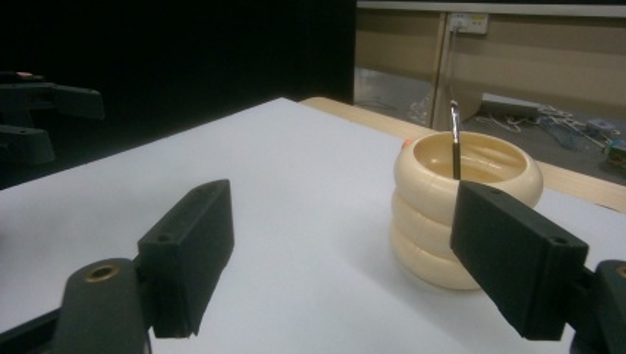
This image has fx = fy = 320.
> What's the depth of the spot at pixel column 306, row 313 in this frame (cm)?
25.2 cm
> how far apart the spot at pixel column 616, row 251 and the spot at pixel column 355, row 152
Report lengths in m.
0.292 m
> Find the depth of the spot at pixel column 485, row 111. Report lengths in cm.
217.9 cm
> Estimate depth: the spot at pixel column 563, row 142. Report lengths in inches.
70.2 in
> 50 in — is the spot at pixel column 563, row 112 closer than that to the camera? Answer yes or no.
No
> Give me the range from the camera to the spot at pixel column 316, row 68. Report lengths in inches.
51.9 in
